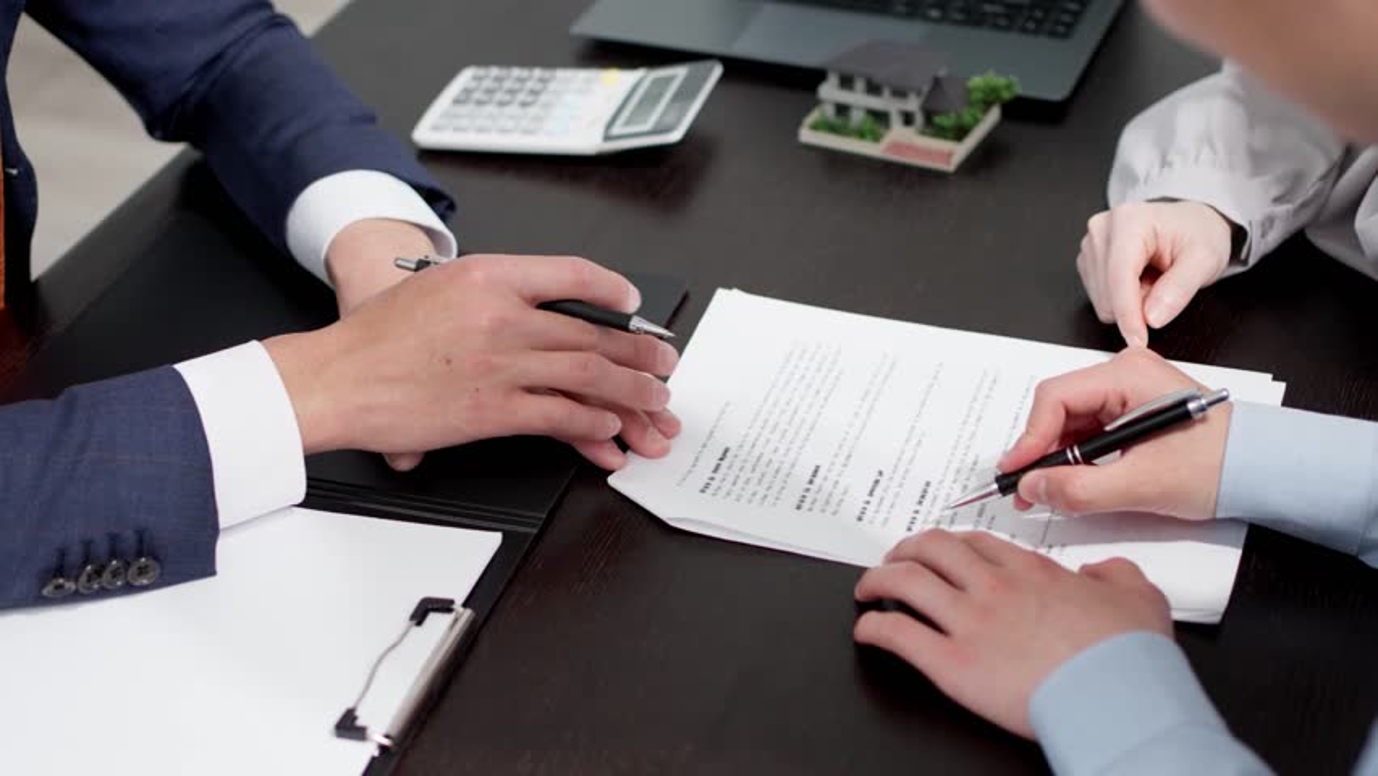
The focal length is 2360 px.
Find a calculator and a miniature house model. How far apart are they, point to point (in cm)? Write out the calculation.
Calculator: pixel (566, 109), depth ≈ 137.2 cm
Miniature house model: pixel (893, 107), depth ≈ 131.6 cm
Gap across the image ≈ 18.5 cm
Depth gap = 137.2 - 131.6 = 5.6 cm
Distance = √(gap across the image² + depth gap²) = √(18.5² + 5.6²) = 19.3 cm
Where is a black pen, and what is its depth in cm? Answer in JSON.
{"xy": [1108, 437], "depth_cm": 104.6}
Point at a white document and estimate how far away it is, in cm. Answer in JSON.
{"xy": [890, 445], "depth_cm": 110.3}
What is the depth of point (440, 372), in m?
1.113
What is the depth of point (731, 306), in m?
1.207
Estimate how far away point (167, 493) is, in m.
1.077
